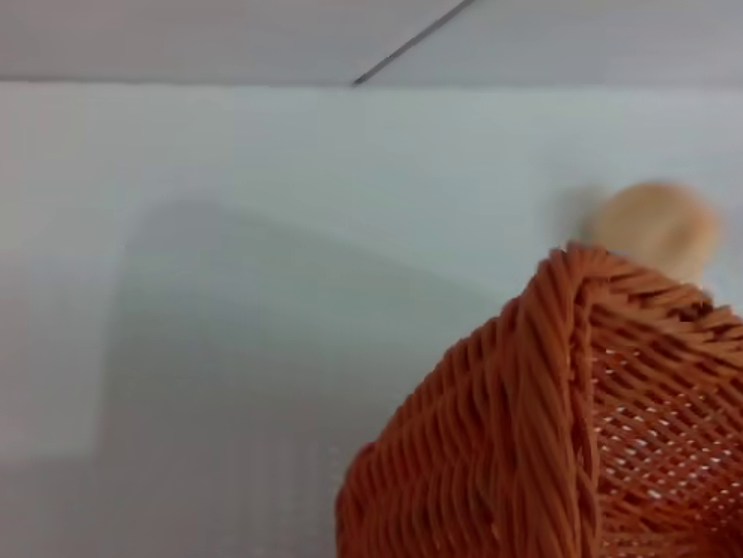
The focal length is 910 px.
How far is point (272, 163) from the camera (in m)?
0.357
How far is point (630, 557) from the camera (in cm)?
36.2
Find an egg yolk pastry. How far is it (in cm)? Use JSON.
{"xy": [656, 223], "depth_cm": 42.3}
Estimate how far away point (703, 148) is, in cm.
54.1
